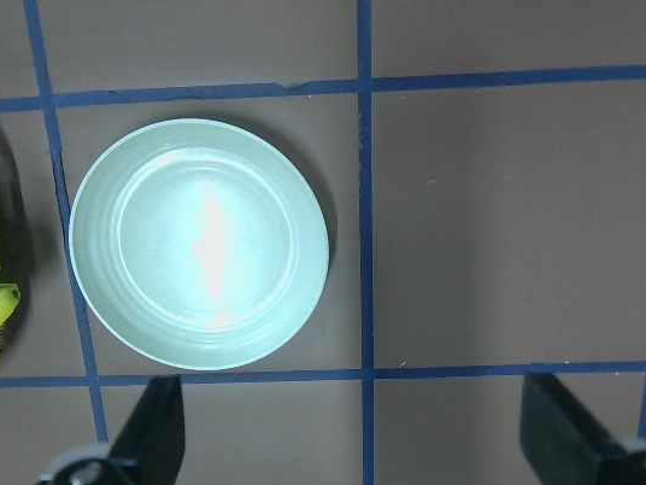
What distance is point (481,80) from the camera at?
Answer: 41.7 cm
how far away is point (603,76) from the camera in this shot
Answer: 41.5 cm
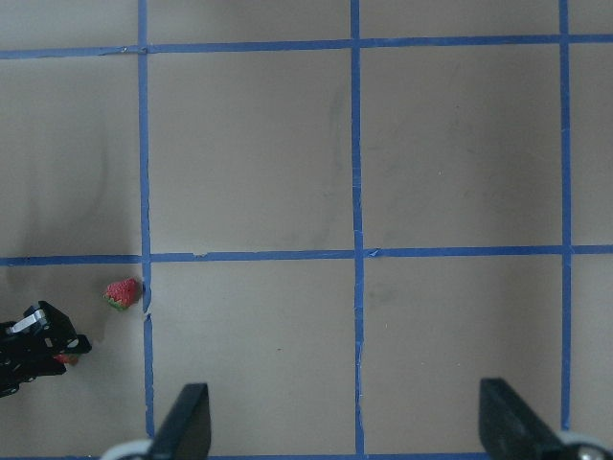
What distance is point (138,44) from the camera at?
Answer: 50.5 cm
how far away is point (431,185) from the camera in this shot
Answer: 50.6 cm
